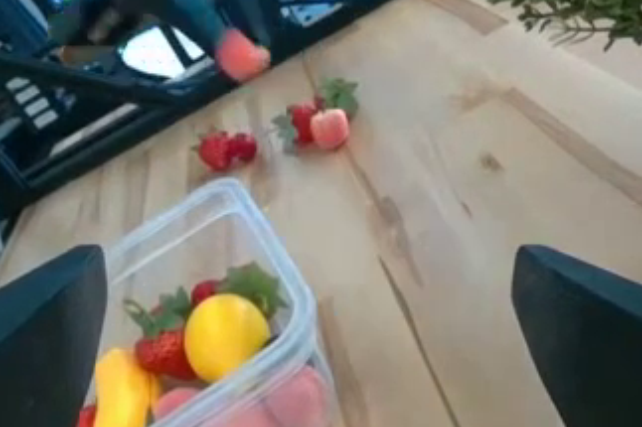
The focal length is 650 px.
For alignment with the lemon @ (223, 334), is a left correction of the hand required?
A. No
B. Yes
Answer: B. Yes
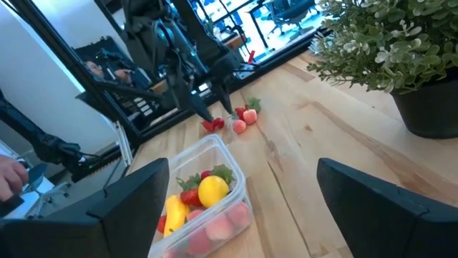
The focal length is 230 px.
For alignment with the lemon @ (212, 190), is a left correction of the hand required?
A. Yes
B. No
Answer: A. Yes
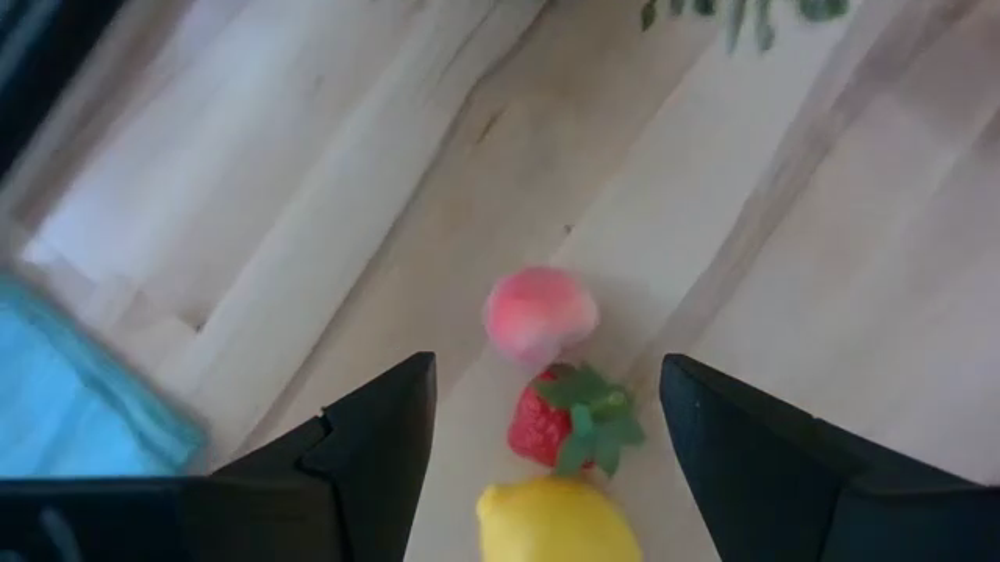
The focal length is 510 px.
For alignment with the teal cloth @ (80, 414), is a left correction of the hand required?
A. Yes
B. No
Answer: A. Yes
